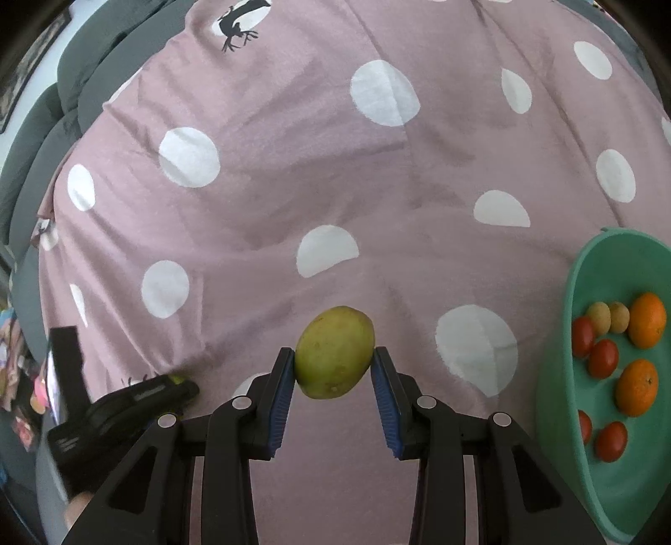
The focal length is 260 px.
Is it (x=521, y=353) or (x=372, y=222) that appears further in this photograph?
(x=372, y=222)

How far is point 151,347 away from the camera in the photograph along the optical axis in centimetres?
23.7

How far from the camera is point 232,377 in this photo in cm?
23.9

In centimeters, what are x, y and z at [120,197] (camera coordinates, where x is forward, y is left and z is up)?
(21.7, 25.6, 10.7)

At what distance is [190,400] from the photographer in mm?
233

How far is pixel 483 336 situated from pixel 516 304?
48mm

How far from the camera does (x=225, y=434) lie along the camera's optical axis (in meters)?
0.062

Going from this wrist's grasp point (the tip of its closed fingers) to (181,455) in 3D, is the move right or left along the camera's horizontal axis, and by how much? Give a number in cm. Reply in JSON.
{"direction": "left", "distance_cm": 4.9}

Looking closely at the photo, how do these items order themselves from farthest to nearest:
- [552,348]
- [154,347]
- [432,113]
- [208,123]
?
1. [154,347]
2. [432,113]
3. [208,123]
4. [552,348]

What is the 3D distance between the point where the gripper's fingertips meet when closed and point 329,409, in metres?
0.084

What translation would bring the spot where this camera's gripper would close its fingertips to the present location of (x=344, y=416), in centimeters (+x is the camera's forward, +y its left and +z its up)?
(5.1, -0.6, -6.2)

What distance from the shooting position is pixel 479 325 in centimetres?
16.8

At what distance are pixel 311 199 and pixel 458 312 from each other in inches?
6.98

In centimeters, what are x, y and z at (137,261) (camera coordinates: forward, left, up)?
(25.7, 25.0, 3.2)

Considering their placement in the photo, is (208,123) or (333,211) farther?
(333,211)

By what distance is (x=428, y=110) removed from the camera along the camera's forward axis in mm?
208

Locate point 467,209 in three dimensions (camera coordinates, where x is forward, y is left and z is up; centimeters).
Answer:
(26.0, -15.3, 8.9)

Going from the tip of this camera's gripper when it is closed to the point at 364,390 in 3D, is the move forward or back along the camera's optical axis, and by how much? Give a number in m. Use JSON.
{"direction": "forward", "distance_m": 0.059}

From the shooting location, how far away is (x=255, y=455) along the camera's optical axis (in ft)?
0.210

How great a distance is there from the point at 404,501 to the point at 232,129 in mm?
331

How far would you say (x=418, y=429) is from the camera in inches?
2.75

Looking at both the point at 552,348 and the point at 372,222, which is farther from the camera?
the point at 372,222

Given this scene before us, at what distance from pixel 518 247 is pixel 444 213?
0.094 m

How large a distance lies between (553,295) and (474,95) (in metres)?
0.232

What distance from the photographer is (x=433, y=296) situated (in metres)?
0.185

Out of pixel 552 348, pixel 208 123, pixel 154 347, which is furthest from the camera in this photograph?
pixel 154 347
